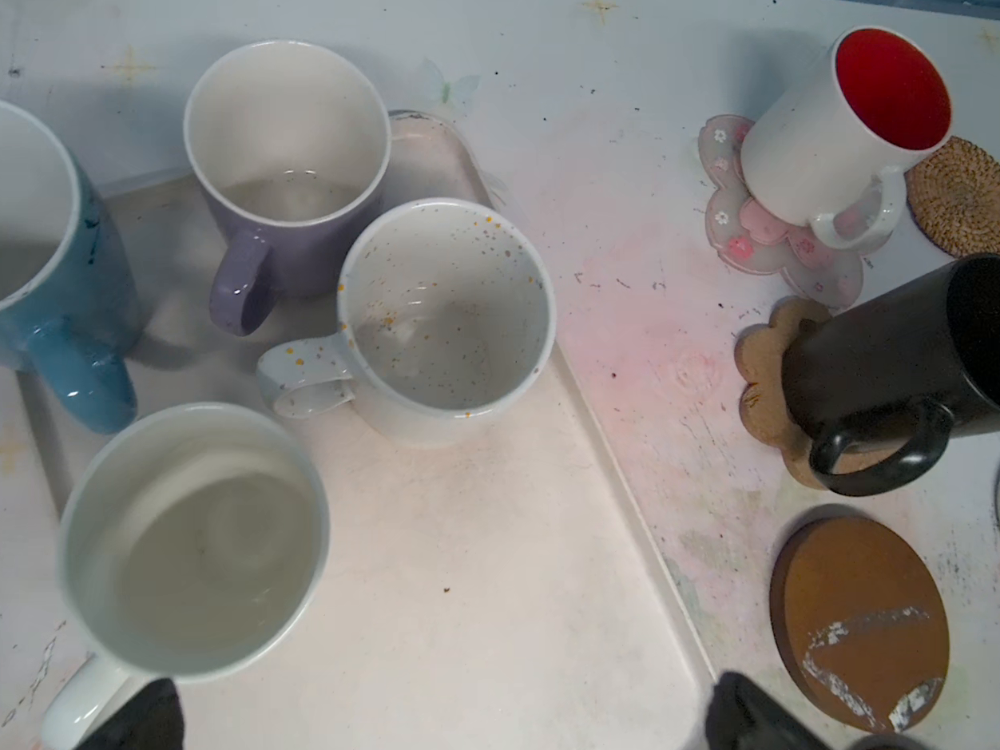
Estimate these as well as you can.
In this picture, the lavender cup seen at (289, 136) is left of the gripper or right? Left
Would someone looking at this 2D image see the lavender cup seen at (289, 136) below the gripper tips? No
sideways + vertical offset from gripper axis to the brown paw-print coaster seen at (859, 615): 23.9 centimeters right / 16.6 centimeters down
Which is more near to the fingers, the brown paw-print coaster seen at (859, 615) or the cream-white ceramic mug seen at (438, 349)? The cream-white ceramic mug
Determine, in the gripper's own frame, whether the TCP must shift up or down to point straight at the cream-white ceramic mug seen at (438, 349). Down
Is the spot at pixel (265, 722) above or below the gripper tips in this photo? Below
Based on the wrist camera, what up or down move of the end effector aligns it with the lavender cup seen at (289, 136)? 6.4 centimeters up
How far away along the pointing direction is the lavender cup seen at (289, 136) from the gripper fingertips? 26.1 centimeters
